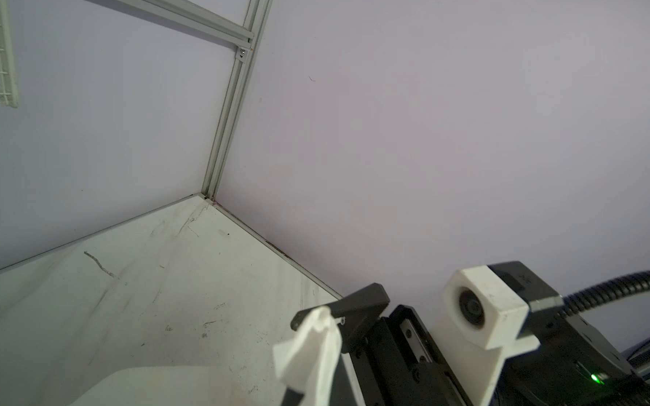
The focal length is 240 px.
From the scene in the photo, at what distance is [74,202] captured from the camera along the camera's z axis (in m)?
0.401

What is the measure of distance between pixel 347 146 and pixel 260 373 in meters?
0.444

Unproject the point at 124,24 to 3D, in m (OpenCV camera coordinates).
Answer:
(-0.279, -0.232, 0.337)

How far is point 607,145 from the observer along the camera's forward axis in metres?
0.420

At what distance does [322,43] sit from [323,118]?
0.137 m

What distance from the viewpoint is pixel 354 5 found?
47.3cm

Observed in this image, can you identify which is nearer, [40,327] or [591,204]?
[40,327]

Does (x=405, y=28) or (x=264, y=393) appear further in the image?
(x=405, y=28)

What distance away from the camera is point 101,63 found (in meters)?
0.337

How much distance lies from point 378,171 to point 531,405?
43.2 cm

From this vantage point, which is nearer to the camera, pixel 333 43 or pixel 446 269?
pixel 333 43

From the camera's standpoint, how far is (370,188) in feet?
1.871

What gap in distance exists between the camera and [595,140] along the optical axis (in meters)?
0.422

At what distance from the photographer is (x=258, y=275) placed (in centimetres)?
55.5

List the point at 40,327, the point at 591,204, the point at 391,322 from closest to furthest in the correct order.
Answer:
the point at 391,322
the point at 40,327
the point at 591,204

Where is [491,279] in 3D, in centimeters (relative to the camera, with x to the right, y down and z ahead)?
(9.2, 4.0, 13.7)

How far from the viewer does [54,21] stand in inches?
10.88

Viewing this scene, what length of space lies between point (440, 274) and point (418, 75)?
1.353 feet

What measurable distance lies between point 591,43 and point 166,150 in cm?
77.3

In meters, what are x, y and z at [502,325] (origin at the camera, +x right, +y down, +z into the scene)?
(0.089, 0.057, 0.124)

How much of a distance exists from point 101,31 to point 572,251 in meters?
0.848

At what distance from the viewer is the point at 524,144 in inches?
17.92

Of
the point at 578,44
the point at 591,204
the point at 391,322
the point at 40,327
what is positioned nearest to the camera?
the point at 391,322
